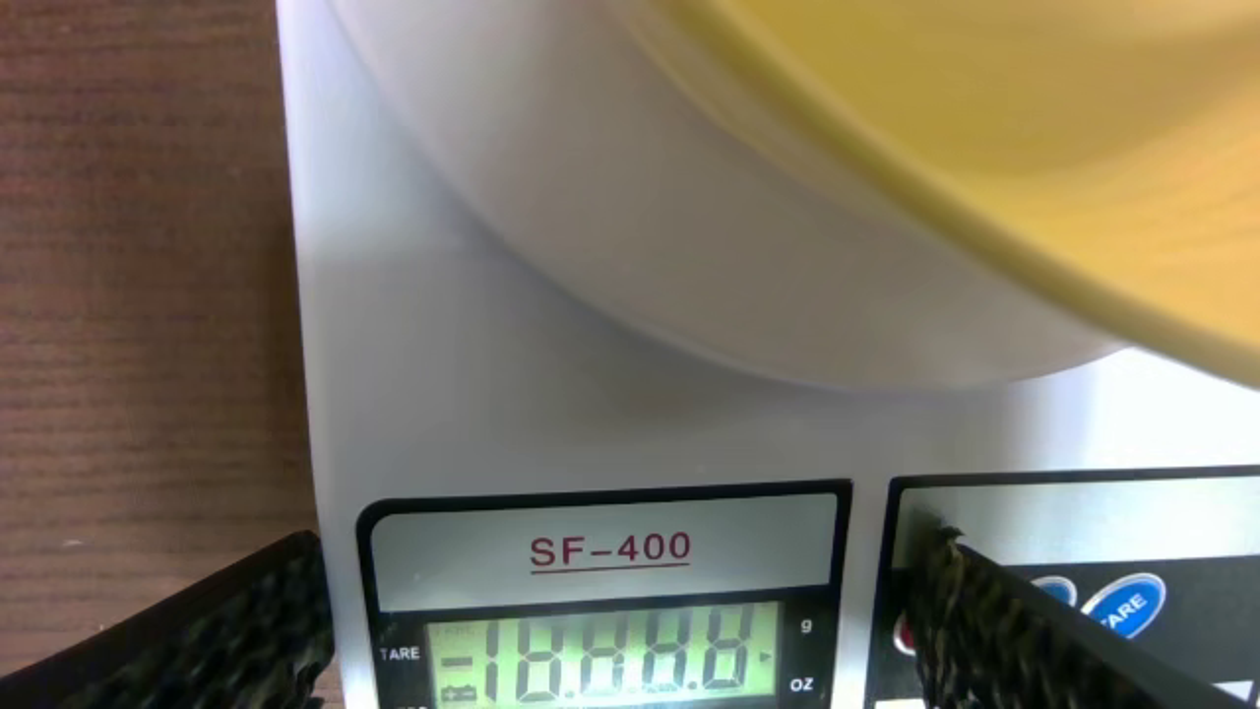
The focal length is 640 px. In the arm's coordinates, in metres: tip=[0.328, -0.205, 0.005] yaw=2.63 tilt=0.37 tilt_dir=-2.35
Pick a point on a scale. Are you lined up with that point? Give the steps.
Scale: at (540, 446)
Where the gripper would land: (629, 581)
Error right in the picture ≈ -0.013 m
Error up in the picture ≈ 0.023 m
Picture right, in the arm's axes = (cos(yaw), sin(yaw)) = (cos(2.63), sin(2.63)) = (-0.872, 0.490)
Picture up, in the arm's axes = (-sin(yaw), cos(yaw)) = (-0.490, -0.872)
Move = error right × picture right + error up × picture up = -0.013 × (-0.872, 0.490) + 0.023 × (-0.490, -0.872) = (0.000, -0.026) m
Goal = tip + move = (0.328, -0.205) + (0.000, -0.026) = (0.328, -0.231) m
Length of the move = √(0.000² + (-0.026)²) = 0.026 m
Lined up (within 0.02 m)? 0.026 ≥ 0.02, so no
